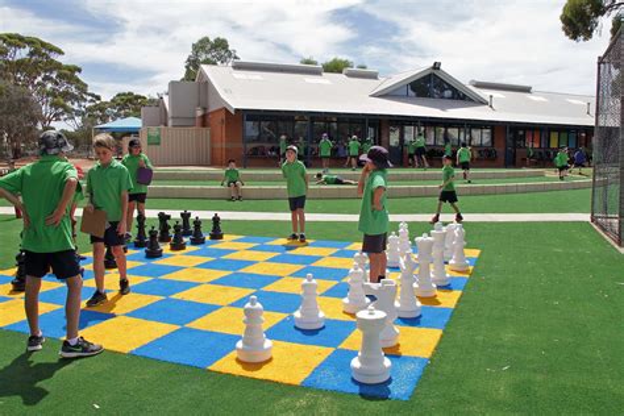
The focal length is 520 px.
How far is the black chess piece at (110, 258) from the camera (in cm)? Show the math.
Opposite edges: (106, 246), (112, 269)
Real size ≈ 33.4 cm
Apparent size = sqrt((112 - 106)^2 + (269 - 246)^2) = 24 px
Distance from the camera = focal length * real size / apparent size = 520 * 33.4 / 24 = 723.7 cm
